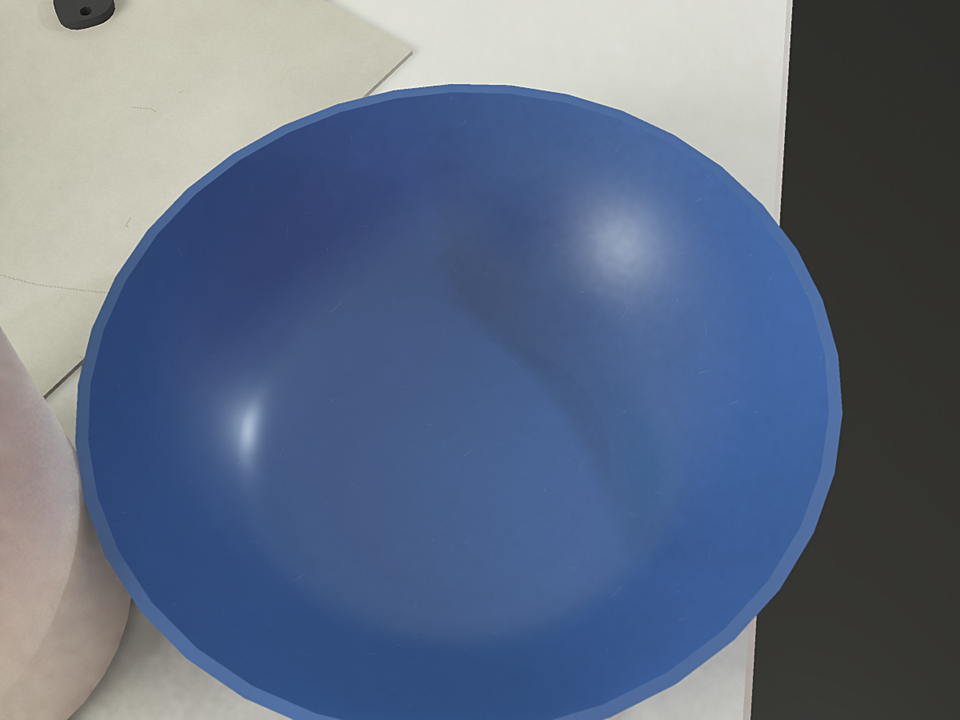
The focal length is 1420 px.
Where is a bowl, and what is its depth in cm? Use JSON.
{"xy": [458, 411], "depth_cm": 37.8}
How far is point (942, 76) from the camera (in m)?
1.223
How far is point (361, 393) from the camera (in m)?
0.382
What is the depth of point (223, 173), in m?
0.366
